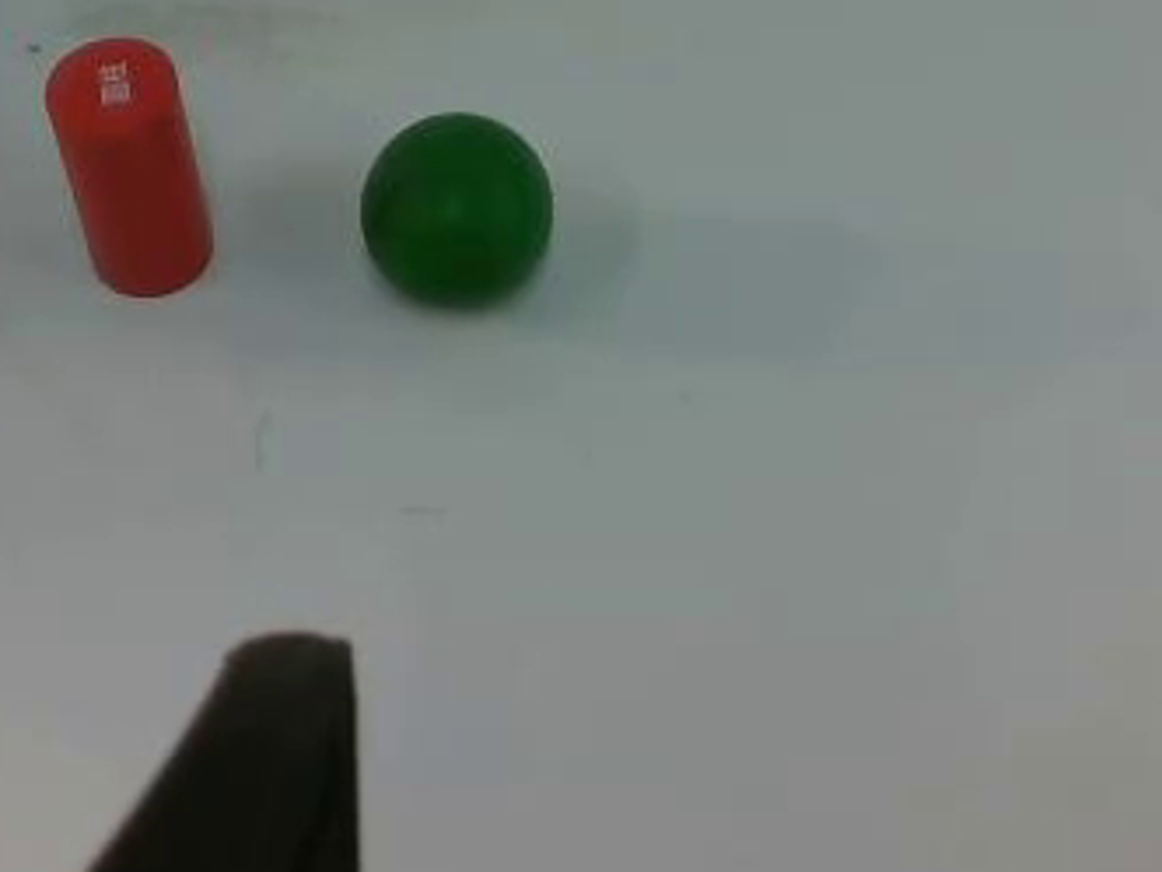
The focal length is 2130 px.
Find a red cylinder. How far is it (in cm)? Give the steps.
Position in the image: (134, 169)
Endpoints: (71, 182), (197, 151)
Apparent size = √((197 − 71)² + (182 − 151)²) = 130 px
Physical size ≈ 2.8 cm
Depth = focal length × physical size / apparent size = 2130 × 2.8 / 130 = 45.9 cm
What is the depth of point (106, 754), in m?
0.417
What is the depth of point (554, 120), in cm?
52.4
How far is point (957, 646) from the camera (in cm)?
42.7
